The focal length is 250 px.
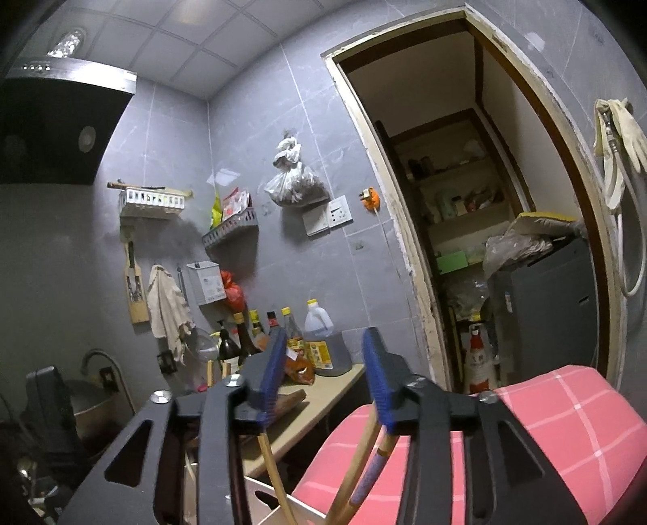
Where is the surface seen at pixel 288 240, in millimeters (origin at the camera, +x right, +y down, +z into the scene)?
(-122, -108, 910)

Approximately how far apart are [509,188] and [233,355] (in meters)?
2.085

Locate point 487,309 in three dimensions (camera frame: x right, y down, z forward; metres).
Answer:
(1.092, 0.265, 1.355)

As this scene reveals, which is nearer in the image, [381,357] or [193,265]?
[381,357]

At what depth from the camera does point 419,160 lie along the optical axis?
184.4 centimetres

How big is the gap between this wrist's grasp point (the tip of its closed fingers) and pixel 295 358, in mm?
678

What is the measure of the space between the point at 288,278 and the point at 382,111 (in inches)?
62.70

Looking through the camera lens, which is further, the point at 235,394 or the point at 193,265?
the point at 193,265

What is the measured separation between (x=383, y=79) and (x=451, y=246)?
137.3 cm

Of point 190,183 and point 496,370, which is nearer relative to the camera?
point 190,183

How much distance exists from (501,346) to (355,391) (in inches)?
41.53

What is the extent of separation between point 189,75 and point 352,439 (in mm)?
1707

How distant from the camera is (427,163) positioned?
1811 millimetres

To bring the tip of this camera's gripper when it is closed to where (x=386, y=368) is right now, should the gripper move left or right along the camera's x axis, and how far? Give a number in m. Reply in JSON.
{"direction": "right", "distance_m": 0.025}

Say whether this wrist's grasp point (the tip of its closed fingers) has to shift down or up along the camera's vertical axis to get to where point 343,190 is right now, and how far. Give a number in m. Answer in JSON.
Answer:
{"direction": "up", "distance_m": 0.299}

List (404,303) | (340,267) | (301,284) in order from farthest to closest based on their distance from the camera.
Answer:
1. (301,284)
2. (340,267)
3. (404,303)

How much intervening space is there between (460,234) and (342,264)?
143.7 cm

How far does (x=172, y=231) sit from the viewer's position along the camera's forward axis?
877 mm

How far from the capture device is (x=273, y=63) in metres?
0.929

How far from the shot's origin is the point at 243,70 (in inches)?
40.84

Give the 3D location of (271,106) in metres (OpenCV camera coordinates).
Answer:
(-0.226, -0.740, 0.933)

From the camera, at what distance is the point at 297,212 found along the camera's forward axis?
88.6 centimetres

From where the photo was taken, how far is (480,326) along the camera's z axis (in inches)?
57.06

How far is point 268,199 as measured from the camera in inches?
37.34

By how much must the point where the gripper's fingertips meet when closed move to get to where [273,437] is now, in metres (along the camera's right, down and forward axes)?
(-0.099, 0.310, 0.294)

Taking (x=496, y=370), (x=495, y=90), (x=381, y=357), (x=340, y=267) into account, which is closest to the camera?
(x=381, y=357)

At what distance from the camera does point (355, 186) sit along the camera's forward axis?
776 mm
